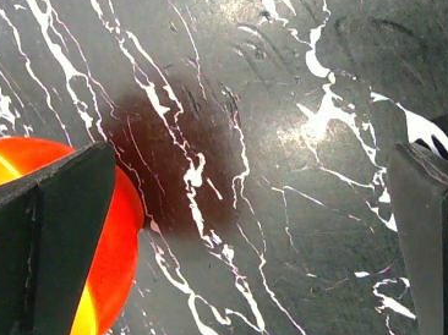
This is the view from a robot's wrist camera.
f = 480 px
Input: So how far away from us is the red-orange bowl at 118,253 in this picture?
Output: 21.8 centimeters
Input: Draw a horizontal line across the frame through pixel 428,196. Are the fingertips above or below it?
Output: above
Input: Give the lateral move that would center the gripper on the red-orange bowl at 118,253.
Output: 6.4 centimeters left
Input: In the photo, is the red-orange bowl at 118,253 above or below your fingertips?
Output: below
